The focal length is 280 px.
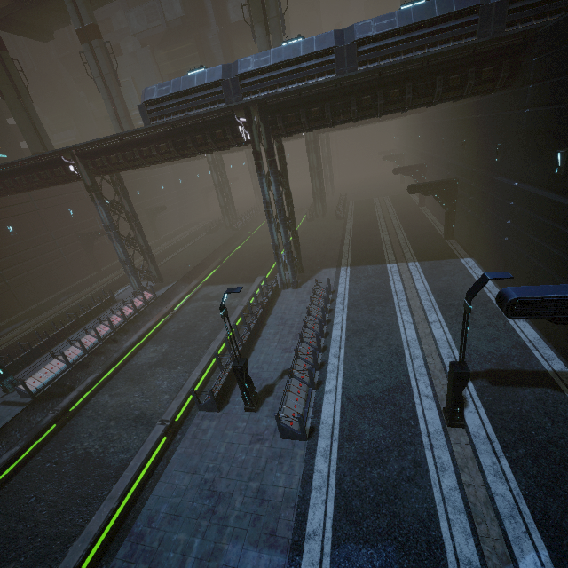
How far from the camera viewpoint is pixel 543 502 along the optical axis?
7539 millimetres

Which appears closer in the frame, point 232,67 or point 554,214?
point 554,214

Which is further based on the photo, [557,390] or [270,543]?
[557,390]

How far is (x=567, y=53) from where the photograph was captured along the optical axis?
9984 mm

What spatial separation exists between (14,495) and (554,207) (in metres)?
24.6

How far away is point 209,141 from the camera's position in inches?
677

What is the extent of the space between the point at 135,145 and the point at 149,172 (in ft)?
98.8

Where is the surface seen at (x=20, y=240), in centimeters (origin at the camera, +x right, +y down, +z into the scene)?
(-2589, -432, 2794)

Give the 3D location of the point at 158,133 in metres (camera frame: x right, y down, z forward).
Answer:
(-7.75, -9.28, 17.52)

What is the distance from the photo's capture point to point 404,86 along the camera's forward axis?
14414 millimetres

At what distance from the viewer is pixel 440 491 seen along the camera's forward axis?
322 inches

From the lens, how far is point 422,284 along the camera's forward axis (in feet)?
60.7

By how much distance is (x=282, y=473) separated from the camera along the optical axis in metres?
9.43

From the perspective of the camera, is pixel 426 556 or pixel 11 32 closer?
pixel 426 556

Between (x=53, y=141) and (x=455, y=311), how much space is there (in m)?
78.1

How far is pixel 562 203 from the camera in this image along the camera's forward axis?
1070cm

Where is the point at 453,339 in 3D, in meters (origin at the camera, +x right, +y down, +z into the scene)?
(8.06, 2.65, 13.55)

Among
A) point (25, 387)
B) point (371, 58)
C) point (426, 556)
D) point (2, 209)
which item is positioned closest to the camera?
point (426, 556)

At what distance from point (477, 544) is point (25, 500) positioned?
15.9 meters

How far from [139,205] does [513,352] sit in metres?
46.0

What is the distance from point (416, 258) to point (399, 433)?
15.5 metres

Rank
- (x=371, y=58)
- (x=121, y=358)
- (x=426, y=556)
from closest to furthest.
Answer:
(x=426, y=556) < (x=371, y=58) < (x=121, y=358)

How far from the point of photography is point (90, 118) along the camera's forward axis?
56.1m
